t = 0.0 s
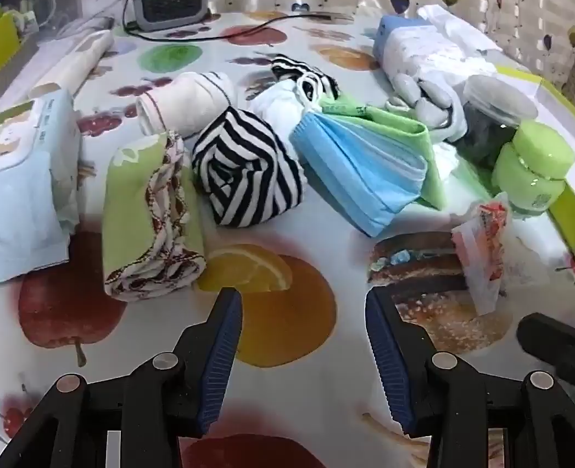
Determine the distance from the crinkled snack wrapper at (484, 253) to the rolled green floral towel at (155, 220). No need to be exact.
17 centimeters.
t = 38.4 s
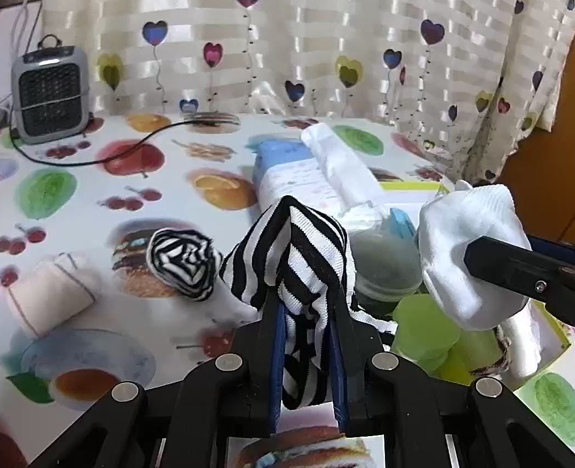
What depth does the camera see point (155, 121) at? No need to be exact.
49 centimeters.
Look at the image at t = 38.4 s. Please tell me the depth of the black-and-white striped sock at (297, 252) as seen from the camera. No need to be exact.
11 centimeters.
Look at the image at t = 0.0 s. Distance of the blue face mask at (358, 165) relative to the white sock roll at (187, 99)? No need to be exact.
13 centimeters.
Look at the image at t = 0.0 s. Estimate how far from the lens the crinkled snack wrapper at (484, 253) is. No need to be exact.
17 centimeters.
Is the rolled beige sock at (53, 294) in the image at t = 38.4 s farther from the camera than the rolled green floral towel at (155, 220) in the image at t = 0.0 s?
Yes.
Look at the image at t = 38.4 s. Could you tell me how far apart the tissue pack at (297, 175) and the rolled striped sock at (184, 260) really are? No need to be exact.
13 centimeters.
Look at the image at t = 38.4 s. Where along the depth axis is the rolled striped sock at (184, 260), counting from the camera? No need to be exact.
26 centimeters.
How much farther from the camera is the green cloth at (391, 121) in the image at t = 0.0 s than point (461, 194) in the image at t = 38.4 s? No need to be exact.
4 centimeters.
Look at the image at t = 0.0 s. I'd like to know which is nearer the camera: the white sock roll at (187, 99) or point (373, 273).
Point (373, 273).
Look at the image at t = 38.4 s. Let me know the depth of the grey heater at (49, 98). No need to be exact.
35 centimeters.
